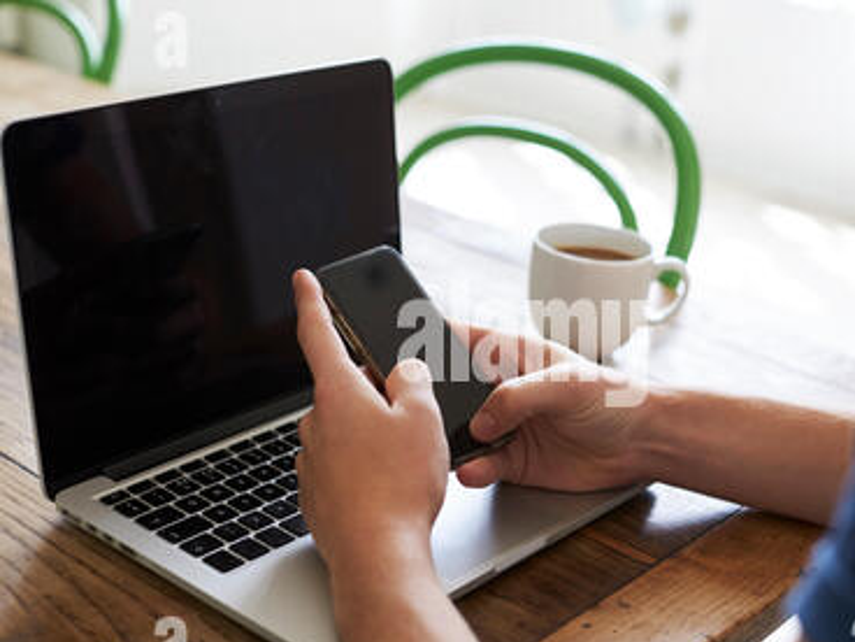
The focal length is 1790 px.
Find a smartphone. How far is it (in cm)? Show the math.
Pixel: (405, 333)
Opposite edges: (342, 261), (496, 447)
Size in the image = sqrt((496 - 342)^2 + (447 - 261)^2) = 241 px
True size ≈ 13.3 cm
Depth = focal length * true size / size in the image = 1790 * 13.3 / 241 = 98.8 cm
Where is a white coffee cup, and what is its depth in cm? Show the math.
Pixel: (598, 287)
Opposite edges: (530, 282), (688, 291)
Size in the image = sqrt((688 - 530)^2 + (291 - 282)^2) = 158 px
True size ≈ 10.6 cm
Depth = focal length * true size / size in the image = 1790 * 10.6 / 158 = 120.1 cm
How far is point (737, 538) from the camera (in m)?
1.005
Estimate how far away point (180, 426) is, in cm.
101.0
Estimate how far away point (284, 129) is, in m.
1.042
